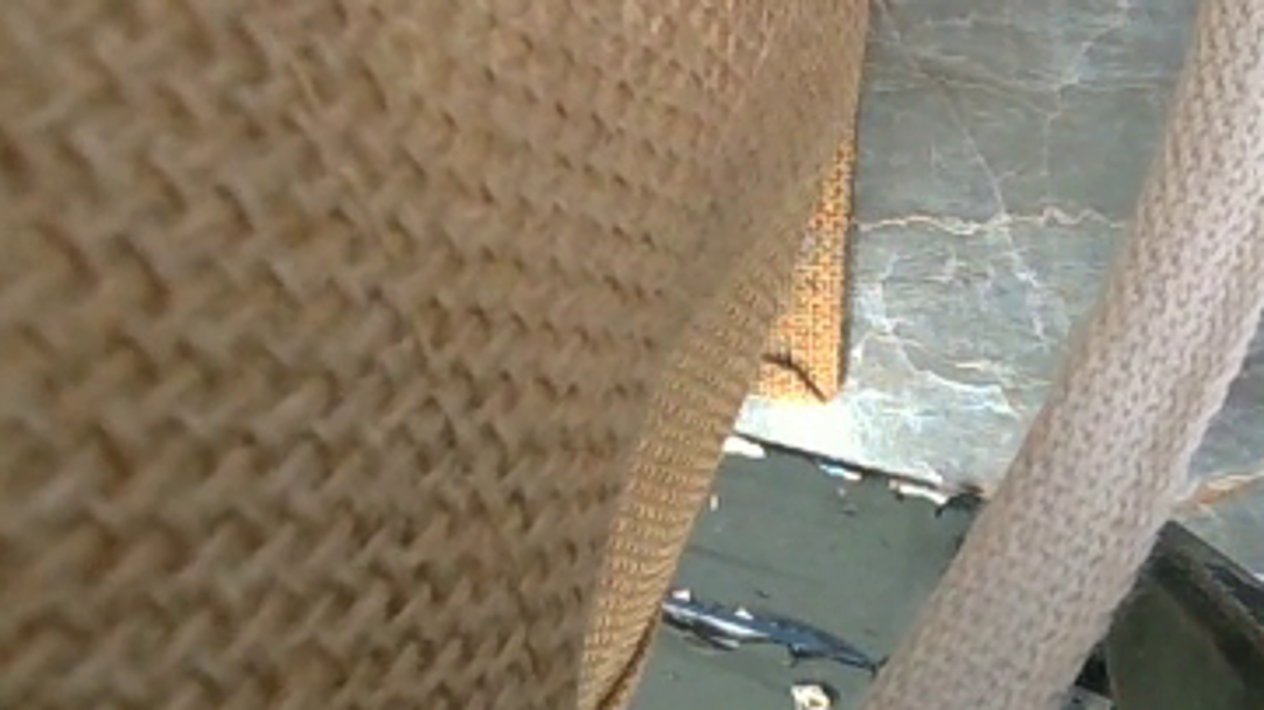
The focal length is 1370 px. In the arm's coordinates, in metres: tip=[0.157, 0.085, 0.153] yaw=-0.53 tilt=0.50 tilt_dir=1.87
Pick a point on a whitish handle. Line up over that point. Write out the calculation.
Whitish handle: pixel (1181, 253)
Spot straight below the gripper: (1098, 111)
Error right in the image: about 0.034 m
Error up in the image: about 0.042 m (measured parallel to the ground, though from here the point appears below the landing spot)
Image right, in the arm's axes = (cos(yaw), sin(yaw)) = (cos(-0.53), sin(-0.53)) = (0.863, -0.506)
Image up, in the arm's axes = (-sin(yaw), cos(yaw)) = (0.506, 0.863)
Move = error right * image right + error up * image up = 0.034 * (0.863, -0.506) + 0.042 * (0.506, 0.863) = (0.051, 0.019) m
Target = tip + move = (0.157, 0.085) + (0.051, 0.019) = (0.208, 0.104) m
Length of the move = sqrt(0.051^2 + 0.019^2) = 0.054 m
Lined up before moving (within 0.02 m)? 0.054 >= 0.02, so no
